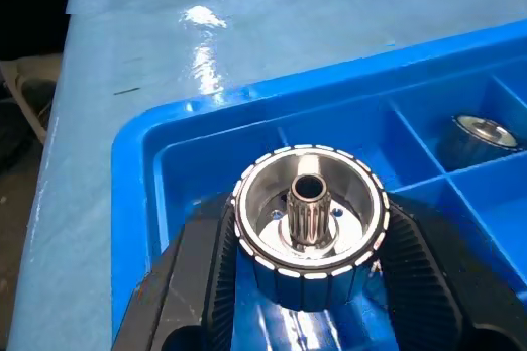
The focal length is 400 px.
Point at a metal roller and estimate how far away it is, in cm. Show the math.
Location: (310, 224)
Edges: (279, 149), (350, 298)
Span in pixels = sqrt((350 - 279)^2 + (298 - 149)^2) = 165 px
True span: about 3.8 cm
Distance = focal length * true span / span in pixels = 400 * 3.8 / 165 = 9.2 cm
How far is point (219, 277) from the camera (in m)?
0.069
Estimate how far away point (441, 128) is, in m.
0.195
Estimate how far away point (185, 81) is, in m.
0.267
